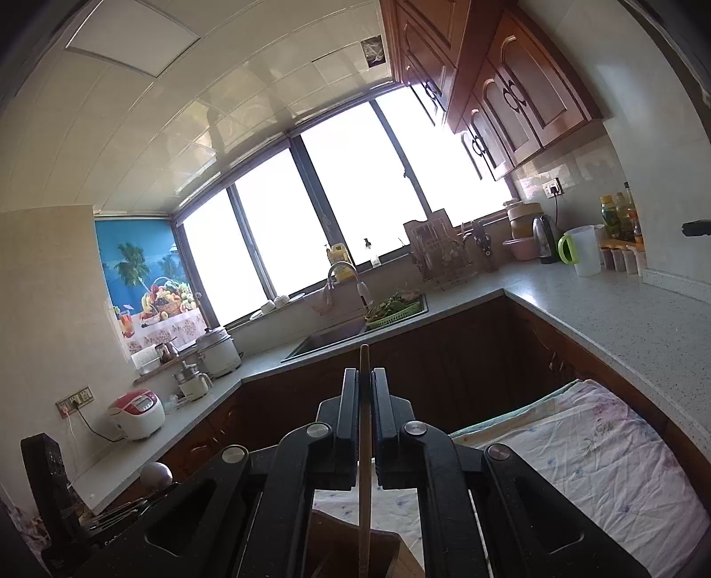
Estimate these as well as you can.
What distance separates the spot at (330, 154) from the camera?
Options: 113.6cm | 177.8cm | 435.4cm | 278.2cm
177.8cm
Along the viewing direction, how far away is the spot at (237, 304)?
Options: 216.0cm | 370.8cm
216.0cm
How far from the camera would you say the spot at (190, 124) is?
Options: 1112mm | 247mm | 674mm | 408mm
1112mm
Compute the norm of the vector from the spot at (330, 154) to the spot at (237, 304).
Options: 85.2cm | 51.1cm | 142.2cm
142.2cm
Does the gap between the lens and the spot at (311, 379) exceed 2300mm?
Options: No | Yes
No
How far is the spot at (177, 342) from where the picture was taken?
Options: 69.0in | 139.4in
69.0in
